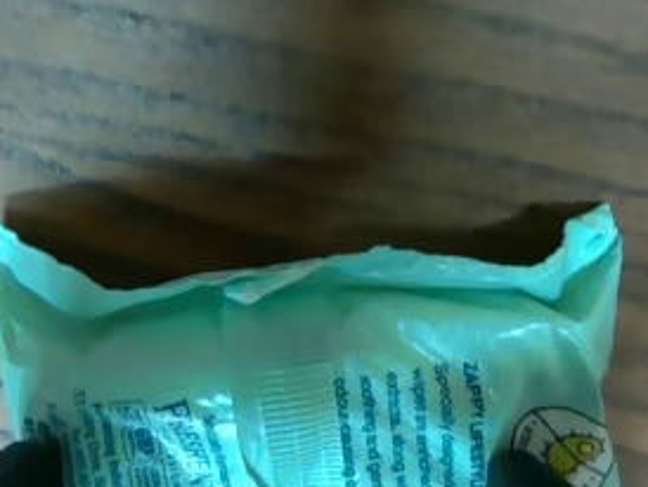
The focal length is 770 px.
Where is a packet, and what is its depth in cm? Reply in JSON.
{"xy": [280, 405], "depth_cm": 8.7}
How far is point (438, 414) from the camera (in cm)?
8.8
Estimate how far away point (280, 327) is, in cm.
8.8
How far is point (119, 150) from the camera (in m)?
0.095
